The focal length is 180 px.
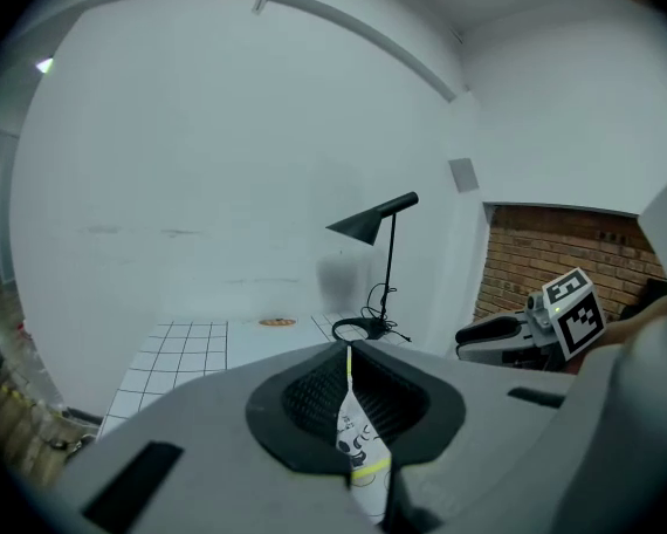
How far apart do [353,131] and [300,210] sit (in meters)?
0.401

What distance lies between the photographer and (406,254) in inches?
34.21

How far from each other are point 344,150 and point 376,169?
165 mm

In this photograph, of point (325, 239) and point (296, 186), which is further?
point (325, 239)

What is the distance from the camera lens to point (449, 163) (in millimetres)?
882

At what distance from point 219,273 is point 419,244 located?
93.2cm

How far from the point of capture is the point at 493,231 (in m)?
0.942

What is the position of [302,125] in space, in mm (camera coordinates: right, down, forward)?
(-118, -499, 518)

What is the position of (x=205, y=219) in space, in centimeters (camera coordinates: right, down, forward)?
(-40.1, -14.2, 47.8)

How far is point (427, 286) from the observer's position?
1.009m

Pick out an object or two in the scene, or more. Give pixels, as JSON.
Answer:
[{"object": "book", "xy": [362, 454]}]

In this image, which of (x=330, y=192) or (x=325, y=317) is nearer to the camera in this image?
(x=330, y=192)

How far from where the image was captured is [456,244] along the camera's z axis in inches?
39.74

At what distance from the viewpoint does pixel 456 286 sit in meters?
1.019

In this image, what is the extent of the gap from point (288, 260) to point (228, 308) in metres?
0.269

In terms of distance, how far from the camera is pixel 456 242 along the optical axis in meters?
1.009

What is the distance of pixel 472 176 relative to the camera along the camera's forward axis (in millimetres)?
825

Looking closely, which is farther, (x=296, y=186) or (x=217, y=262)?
(x=296, y=186)
